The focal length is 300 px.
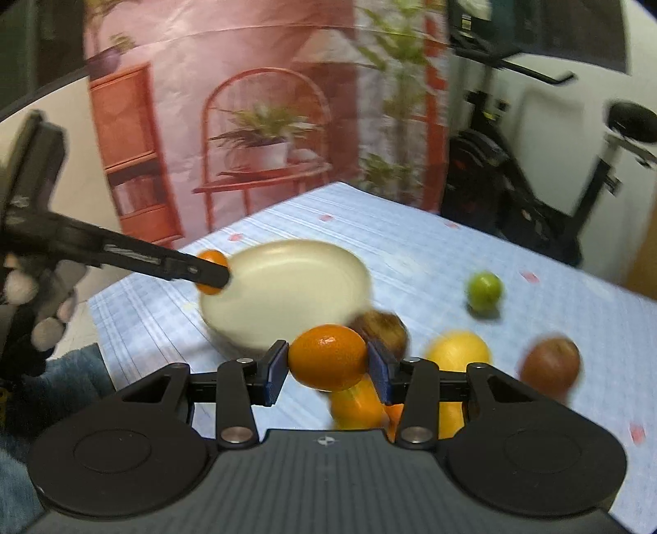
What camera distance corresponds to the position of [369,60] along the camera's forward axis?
0.851 m

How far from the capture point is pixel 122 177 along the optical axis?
2.515 ft

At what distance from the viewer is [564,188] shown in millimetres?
966

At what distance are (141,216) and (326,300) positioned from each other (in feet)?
2.620

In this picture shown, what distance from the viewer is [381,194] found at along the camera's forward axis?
1.131m

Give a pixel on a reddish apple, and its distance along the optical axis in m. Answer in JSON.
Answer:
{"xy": [550, 364], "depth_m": 0.195}

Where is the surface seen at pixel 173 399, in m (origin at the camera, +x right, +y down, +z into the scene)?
(-0.039, 0.033, 0.067)

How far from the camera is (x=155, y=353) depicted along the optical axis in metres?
0.288

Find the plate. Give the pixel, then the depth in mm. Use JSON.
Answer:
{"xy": [288, 288], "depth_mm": 376}

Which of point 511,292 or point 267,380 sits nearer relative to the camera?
point 267,380

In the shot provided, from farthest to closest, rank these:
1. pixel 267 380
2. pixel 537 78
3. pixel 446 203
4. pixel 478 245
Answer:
pixel 446 203
pixel 537 78
pixel 478 245
pixel 267 380

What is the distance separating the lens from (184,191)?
0.877m

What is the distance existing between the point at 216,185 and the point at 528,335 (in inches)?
36.10

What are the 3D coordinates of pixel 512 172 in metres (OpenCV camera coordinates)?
(0.695, -0.364, 0.953)

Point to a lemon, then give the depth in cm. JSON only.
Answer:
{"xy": [458, 351], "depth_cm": 21.8}

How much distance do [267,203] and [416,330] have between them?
0.811 meters

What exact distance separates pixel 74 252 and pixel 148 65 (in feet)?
2.686

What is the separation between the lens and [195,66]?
2.260 feet

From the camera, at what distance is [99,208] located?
784 millimetres

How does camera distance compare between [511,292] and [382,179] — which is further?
[382,179]
